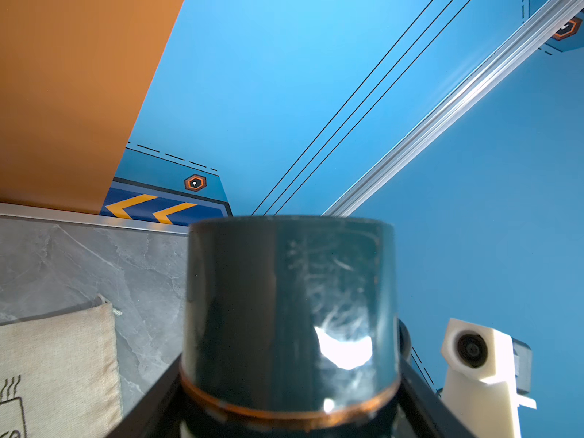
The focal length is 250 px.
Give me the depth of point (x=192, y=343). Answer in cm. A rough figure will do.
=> 7 centimeters.
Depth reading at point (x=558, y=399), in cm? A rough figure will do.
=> 46 centimeters.
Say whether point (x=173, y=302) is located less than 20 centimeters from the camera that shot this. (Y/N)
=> N.
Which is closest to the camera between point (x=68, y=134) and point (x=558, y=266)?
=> Point (x=68, y=134).
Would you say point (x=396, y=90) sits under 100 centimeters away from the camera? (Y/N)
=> Y.
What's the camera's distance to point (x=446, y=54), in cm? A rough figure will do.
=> 51 centimeters.
